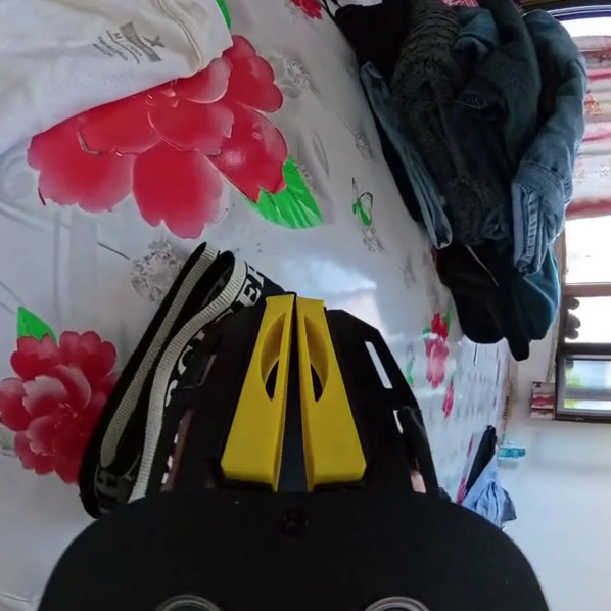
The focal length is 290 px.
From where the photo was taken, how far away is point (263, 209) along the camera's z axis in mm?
228

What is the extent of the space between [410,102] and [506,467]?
285.1cm

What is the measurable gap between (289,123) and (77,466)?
324mm

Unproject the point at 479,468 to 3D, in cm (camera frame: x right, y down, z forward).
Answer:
(84.4, 79.0, 111.9)

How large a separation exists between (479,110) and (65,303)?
0.402 meters

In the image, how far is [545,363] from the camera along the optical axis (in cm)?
201.8

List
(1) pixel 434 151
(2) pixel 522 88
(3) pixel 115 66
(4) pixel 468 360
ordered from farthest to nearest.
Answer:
(4) pixel 468 360 → (1) pixel 434 151 → (2) pixel 522 88 → (3) pixel 115 66

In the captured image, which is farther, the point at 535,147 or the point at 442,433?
the point at 442,433

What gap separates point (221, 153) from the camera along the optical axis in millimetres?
196

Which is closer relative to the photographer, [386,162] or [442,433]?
[386,162]

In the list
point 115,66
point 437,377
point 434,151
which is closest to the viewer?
point 115,66

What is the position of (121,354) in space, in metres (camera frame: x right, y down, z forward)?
(-0.109, 0.029, 0.149)

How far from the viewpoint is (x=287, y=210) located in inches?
9.76

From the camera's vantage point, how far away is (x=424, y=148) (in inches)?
14.75

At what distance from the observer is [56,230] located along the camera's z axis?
12.0 centimetres

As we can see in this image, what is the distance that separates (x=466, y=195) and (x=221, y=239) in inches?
16.53

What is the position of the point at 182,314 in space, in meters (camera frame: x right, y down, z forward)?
(-0.076, 0.005, 0.169)

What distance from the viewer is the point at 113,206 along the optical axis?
5.65 inches

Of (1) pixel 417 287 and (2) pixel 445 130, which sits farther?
(1) pixel 417 287

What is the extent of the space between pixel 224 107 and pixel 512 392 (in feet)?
10.272

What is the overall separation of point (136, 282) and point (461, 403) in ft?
2.933

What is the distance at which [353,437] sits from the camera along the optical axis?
0.228ft

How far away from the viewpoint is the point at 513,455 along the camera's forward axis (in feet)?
6.326
